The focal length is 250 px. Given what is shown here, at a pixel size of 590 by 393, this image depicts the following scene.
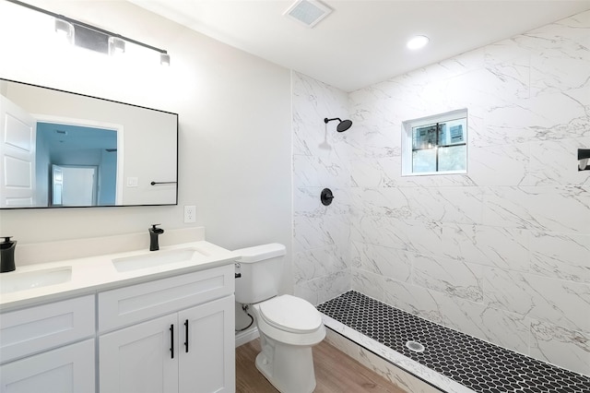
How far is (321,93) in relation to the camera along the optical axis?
8.57 feet

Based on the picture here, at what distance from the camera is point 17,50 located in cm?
122

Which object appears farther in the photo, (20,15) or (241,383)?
(241,383)

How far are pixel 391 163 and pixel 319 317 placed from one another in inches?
65.7

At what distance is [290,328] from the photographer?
1.48 metres

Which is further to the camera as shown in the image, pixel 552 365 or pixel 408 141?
pixel 408 141

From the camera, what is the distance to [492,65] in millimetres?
1920

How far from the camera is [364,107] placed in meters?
2.76

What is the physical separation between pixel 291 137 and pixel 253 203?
0.74 m

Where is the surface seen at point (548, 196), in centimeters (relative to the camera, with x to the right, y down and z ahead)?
(174, 0, 170)

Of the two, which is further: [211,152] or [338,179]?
[338,179]

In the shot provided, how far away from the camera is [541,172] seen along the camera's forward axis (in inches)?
68.1

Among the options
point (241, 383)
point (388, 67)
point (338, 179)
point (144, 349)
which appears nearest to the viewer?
point (144, 349)

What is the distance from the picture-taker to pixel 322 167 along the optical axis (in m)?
2.61

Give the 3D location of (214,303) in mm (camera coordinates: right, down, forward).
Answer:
(-429, 572, 1325)

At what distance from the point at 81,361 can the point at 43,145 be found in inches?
41.5

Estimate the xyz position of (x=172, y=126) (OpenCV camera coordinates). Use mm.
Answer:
(-809, -461, 1649)

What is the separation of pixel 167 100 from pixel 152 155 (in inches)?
15.4

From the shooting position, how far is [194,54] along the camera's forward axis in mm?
1775

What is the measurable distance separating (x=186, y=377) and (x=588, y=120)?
278cm

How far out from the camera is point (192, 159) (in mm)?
1765

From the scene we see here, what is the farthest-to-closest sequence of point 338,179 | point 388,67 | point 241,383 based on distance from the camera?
point 338,179, point 388,67, point 241,383

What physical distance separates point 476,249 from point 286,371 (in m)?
1.72
